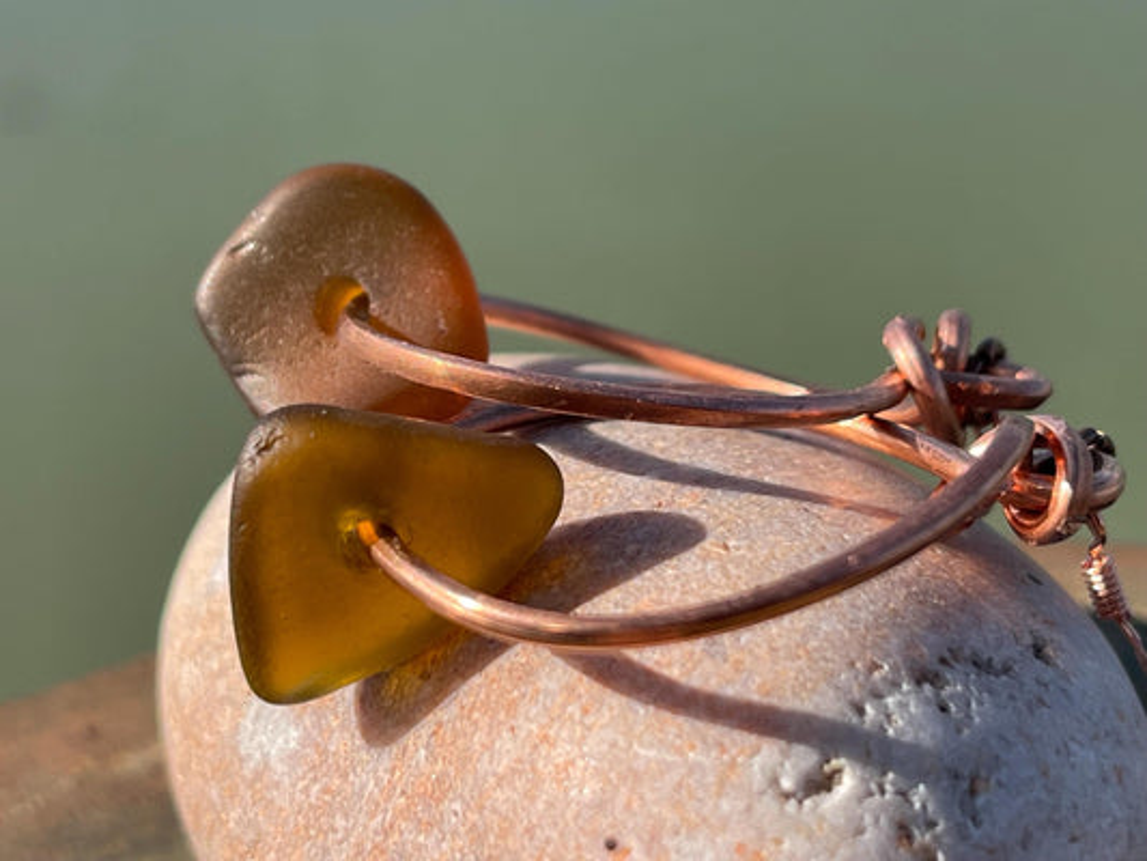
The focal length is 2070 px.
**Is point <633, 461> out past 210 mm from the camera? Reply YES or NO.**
NO

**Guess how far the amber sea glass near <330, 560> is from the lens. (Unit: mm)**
Maybe 91 mm.

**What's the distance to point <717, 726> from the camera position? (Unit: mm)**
Close to 86 mm.

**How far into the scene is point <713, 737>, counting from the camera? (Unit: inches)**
Close to 3 in.

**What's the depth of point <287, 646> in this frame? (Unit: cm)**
Close to 9 cm.

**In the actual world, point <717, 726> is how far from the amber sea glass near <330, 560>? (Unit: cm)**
Best guess: 2 cm.

